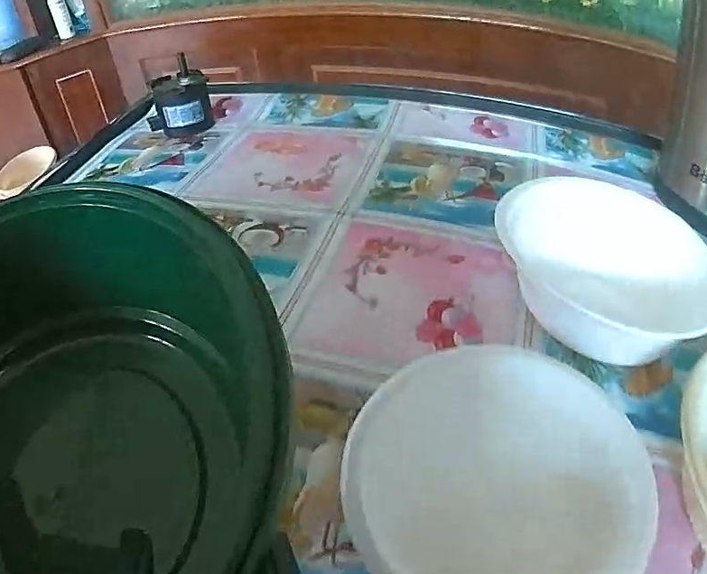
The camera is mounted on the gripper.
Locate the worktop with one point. 396,299
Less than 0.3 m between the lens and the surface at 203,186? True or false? False.
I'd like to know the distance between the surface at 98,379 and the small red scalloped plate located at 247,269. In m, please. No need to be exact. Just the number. Not in frame.
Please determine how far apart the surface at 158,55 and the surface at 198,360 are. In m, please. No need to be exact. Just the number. 1.34
